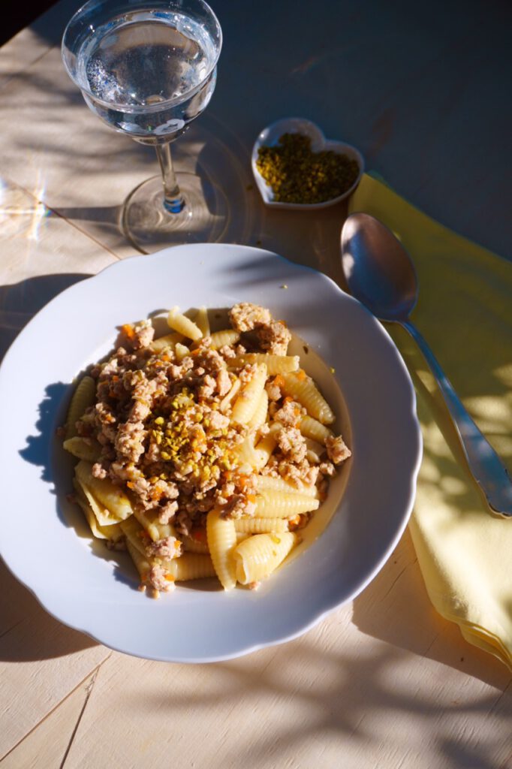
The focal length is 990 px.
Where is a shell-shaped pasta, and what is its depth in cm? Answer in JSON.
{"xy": [221, 547], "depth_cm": 48.4}
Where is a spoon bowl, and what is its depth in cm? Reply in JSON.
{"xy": [377, 267], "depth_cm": 57.4}
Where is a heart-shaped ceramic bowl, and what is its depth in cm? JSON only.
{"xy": [316, 147], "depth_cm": 61.3}
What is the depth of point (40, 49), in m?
0.662
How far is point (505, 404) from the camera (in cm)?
54.3
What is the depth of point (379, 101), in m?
0.639
